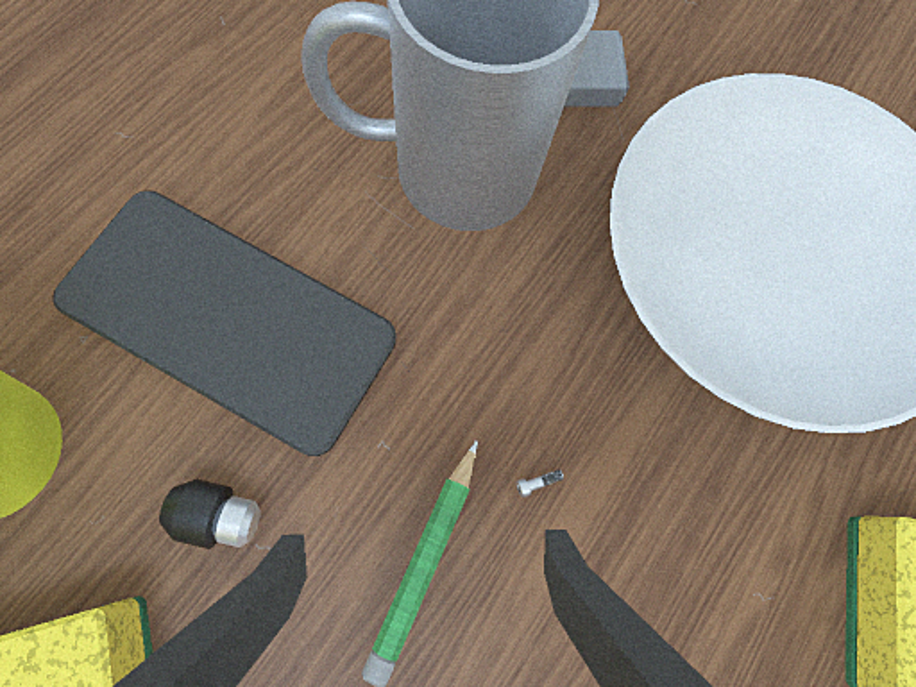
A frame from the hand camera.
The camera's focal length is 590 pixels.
Query: Estimate the distance from the fingertips to the bolt.
Result: 4.3 in.
Query: In this image, is the mug at <457, 104> less than 10 in from the tips of the fingers? (Y/N)
Result: Y
Query: Along the approach axis only, how far from the fingertips to the charger at <600, 72>?
Result: 7.3 in or so.
Query: Along the gripper's forward direction, how far do the fingertips have left to the plug at <208, 516>?
Result: Estimated 2.7 in.
Query: Which direction and how far sideways to align the fingertips with the phone?
Result: Best guess: 3.7 in to the left.
Query: Is the point at <582, 93> to your left, gripper-wise? (Y/N)
Result: N
